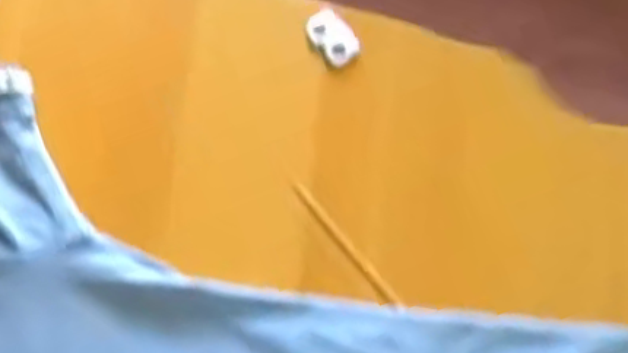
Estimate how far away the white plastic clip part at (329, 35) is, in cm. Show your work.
Edge pixels: (310, 16), (353, 63)
Physical size ≈ 2.2 cm
Size in the image = √((353 − 310)² + (63 − 16)²) = 64 px
Focal length ≈ 920 px
Depth = focal length × physical size ÷ size in the image = 920 × 2.2 ÷ 64 = 31.6 cm
